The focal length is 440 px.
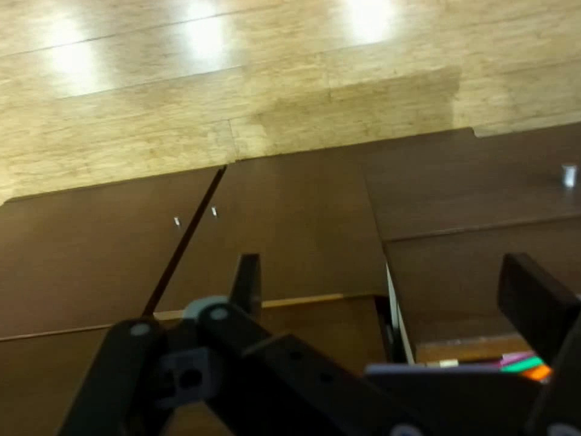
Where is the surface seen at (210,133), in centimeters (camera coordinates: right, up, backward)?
(-23.2, 24.6, -130.1)

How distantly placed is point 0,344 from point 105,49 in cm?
81.3

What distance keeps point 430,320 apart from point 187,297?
0.543 m

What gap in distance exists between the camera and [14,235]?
1136 mm

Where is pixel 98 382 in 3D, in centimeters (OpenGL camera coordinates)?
(-3.9, -3.4, -9.1)

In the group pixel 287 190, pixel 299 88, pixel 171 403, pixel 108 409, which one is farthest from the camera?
pixel 299 88

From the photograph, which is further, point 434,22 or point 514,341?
point 434,22

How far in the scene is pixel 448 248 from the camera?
337 millimetres

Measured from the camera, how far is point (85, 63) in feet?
4.004

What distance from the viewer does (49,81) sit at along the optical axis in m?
1.242

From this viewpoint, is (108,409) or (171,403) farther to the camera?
(171,403)

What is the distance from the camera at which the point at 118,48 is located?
1.202m

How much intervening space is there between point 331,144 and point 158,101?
1.668 feet

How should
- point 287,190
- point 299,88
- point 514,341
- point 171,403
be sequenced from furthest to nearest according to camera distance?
point 299,88, point 287,190, point 514,341, point 171,403

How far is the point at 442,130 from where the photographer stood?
1.279 meters

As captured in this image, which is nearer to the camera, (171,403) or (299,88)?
(171,403)

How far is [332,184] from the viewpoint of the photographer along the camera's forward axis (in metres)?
1.062

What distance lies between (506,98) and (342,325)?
37.07 inches

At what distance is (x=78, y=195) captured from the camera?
1317 millimetres

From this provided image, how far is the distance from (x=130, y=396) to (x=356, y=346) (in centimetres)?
52.8

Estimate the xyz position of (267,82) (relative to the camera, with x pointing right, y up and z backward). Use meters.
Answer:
(-0.063, 0.376, -1.234)

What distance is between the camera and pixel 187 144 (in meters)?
1.317

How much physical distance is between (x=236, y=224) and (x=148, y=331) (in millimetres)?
852
